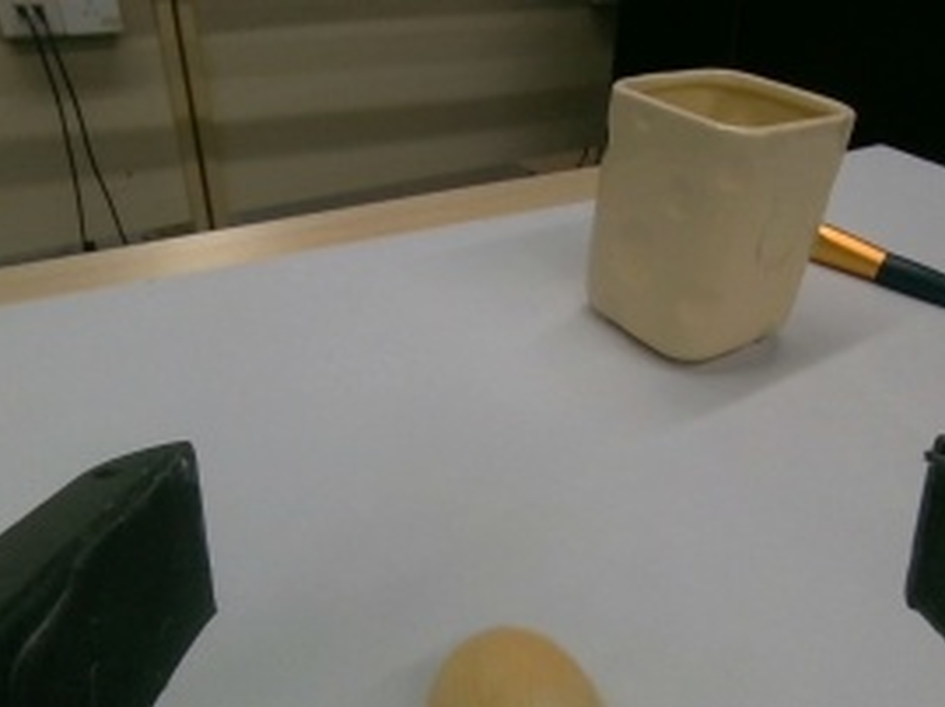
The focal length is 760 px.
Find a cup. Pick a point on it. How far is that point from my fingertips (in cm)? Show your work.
Where the fingertips would meet: pixel (548, 471), depth ~ 11.4 cm
Cup: pixel (726, 148), depth ~ 28.6 cm
Forward = object depth - fingertip depth = 28.6 - 11.4 = 17.2 cm
Right of the fingertips ~ 8.2 cm
Down from the fingertips ~ -11.0 cm
Distance = sqrt(forward**2 + right**2 + down**2) = sqrt(17.2**2 + 8.2**2 + (-11.0)**2) = 22.0 cm
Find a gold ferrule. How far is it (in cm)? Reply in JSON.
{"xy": [841, 250], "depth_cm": 43.6}
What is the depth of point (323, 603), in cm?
23.3
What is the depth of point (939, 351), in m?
0.375
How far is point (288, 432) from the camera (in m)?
0.297
